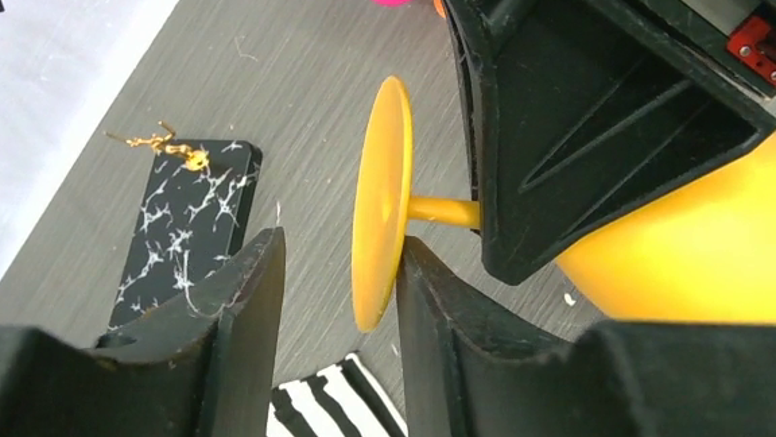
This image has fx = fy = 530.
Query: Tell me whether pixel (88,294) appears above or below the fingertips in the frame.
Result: Pixel (88,294) appears below the fingertips in the frame.
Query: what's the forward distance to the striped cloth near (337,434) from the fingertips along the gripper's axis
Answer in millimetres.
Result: Around 26 mm forward.
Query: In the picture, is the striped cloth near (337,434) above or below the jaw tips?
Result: The striped cloth near (337,434) appears below the jaw tips in the picture.
